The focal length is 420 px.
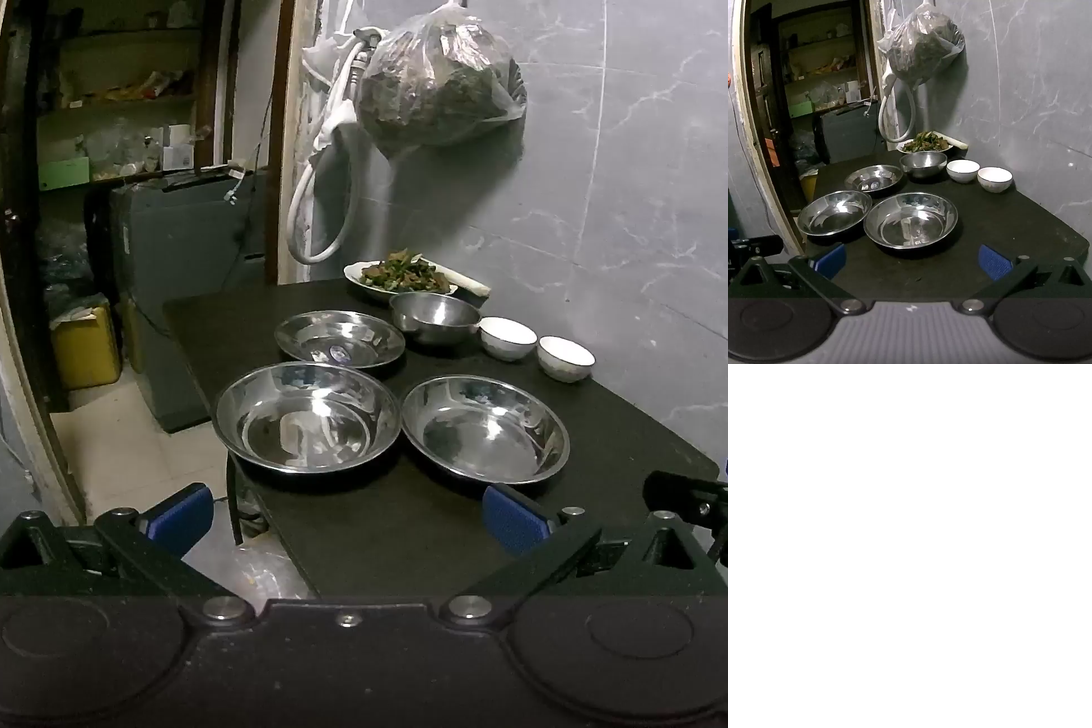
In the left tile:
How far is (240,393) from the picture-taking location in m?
0.387

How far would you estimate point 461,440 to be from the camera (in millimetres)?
376

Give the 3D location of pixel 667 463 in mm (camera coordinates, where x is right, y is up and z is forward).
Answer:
(352, -109, 383)

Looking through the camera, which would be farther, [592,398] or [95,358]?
[95,358]

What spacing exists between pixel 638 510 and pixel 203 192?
1.252 m

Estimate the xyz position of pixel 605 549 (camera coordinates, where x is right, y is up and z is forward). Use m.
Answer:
(0.058, -0.043, 0.081)

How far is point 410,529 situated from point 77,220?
2010 mm

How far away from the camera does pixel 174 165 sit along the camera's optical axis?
172.6 cm

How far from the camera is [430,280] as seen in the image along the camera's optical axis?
69.4 centimetres

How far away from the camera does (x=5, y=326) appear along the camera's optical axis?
654mm

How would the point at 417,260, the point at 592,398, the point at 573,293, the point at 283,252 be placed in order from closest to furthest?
the point at 592,398 → the point at 573,293 → the point at 417,260 → the point at 283,252

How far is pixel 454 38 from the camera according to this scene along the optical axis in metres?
0.465

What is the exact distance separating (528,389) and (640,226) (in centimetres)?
27.1

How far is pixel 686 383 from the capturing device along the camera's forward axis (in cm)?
42.3

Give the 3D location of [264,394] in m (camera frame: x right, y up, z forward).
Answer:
(-0.097, -0.029, 0.403)

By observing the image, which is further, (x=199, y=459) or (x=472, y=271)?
(x=199, y=459)

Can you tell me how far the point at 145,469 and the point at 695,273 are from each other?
1525mm

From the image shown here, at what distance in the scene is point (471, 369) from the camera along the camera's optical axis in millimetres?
530

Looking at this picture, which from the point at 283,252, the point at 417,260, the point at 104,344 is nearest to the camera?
the point at 417,260

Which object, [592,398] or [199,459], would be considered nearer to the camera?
[592,398]

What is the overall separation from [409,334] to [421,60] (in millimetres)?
421

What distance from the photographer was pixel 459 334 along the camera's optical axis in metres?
0.526

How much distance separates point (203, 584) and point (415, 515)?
261 mm
